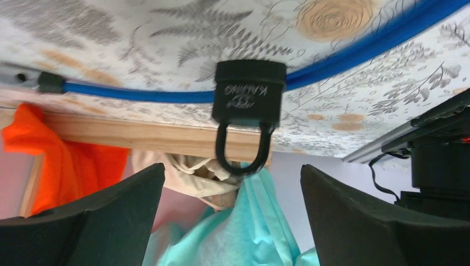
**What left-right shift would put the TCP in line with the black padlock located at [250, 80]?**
1.3 cm to the right

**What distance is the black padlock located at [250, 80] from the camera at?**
17.7 cm

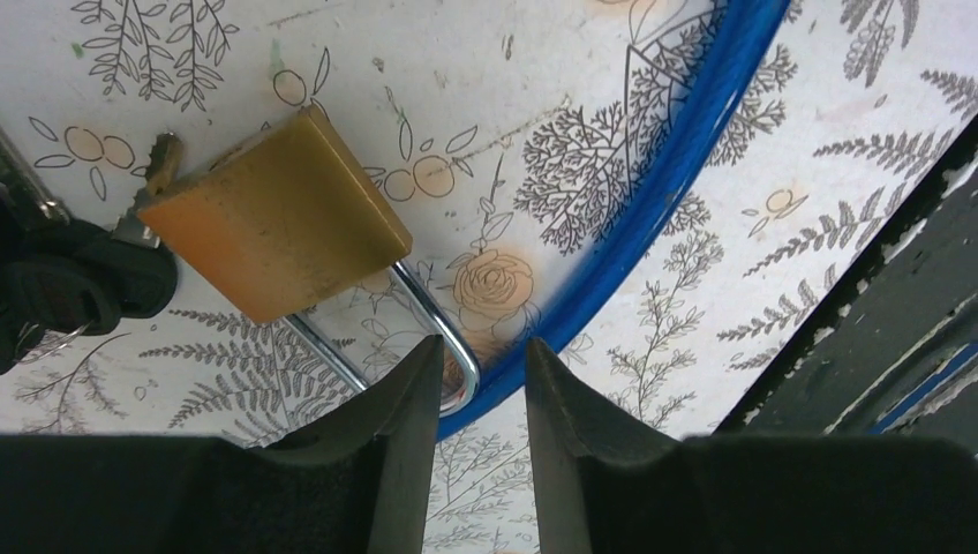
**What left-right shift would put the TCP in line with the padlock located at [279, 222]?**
5.2 cm to the left

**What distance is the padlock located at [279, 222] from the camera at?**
12.5 cm

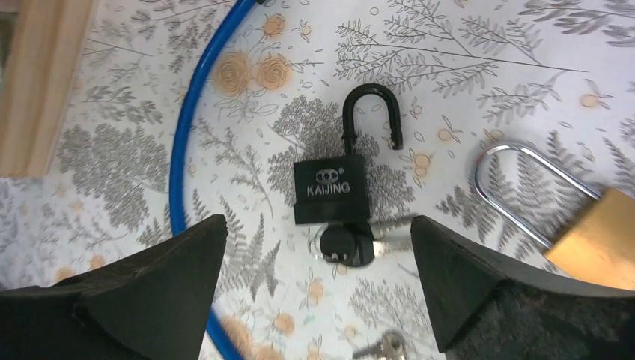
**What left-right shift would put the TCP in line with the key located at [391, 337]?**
5.5 cm to the right

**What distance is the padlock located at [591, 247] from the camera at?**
19.3 cm

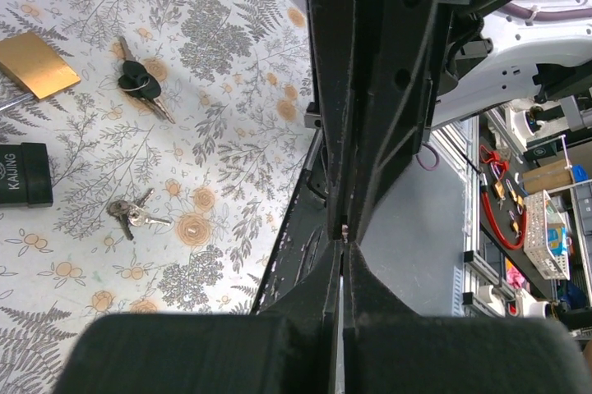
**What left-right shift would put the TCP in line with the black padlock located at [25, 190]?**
27.2 cm to the left

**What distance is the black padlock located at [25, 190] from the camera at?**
29.7 cm

